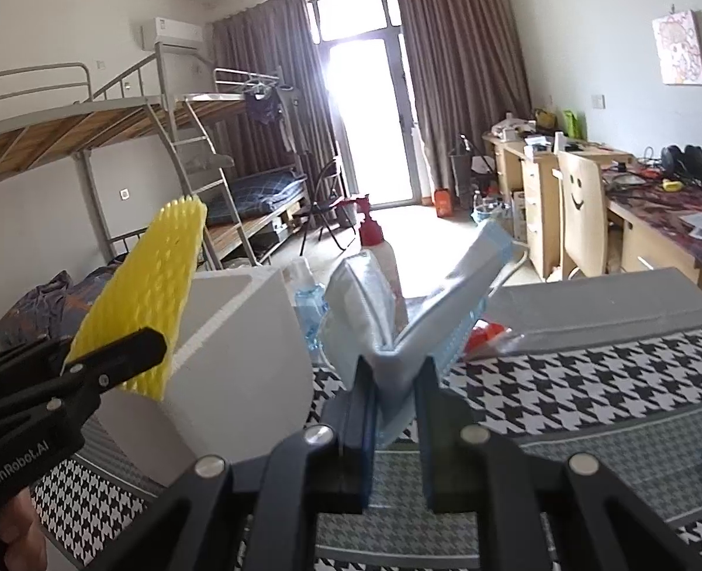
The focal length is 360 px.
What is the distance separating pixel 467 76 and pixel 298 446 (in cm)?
376.8

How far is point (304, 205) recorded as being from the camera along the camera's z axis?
146.20 inches

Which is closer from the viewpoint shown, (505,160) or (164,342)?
(164,342)

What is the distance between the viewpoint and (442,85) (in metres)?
3.085

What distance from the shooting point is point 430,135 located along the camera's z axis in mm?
3339

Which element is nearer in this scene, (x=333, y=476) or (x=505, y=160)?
(x=333, y=476)

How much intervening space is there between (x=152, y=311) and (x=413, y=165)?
3815 millimetres

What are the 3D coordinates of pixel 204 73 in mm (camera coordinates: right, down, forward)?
(-1762, -2384, 3350)

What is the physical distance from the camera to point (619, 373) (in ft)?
0.938

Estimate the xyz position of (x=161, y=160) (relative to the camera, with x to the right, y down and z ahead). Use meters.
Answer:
(-1.786, -1.117, 2.839)

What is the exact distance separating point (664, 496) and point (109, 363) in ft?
1.182

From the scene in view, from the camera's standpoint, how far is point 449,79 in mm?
3045

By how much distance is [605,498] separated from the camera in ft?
0.155

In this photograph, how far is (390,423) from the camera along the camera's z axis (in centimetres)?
11.3

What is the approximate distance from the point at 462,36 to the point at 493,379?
3.676 meters

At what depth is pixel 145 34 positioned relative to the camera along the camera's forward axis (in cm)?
232.6

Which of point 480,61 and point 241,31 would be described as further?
point 241,31

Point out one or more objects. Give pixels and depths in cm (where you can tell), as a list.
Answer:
- houndstooth table [600, 384]: 28.5 cm
- box [241, 337]: 26.4 cm
- red packet [483, 334]
- red-capped spray bottle [376, 249]
- clear blue bottle [307, 302]
- net [148, 296]
